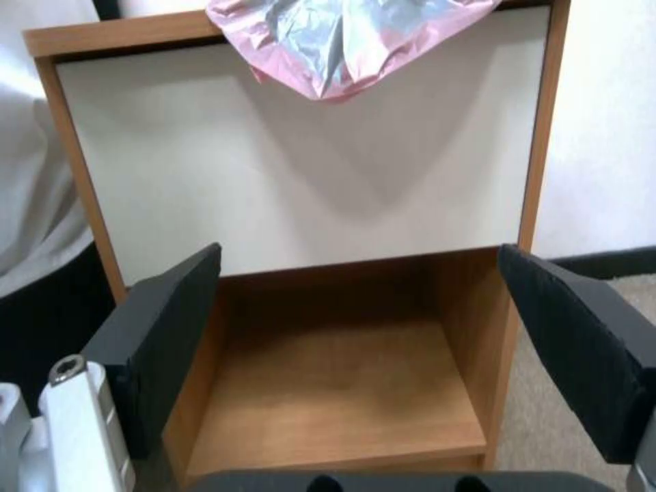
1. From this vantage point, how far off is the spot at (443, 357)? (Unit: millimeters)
506 millimeters
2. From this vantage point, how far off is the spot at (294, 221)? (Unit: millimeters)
268 millimeters
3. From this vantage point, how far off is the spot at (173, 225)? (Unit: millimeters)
270 millimeters
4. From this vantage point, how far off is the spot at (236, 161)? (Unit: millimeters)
252 millimeters
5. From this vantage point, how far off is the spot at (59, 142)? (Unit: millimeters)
292 millimeters
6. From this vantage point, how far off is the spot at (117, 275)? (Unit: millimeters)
291 millimeters
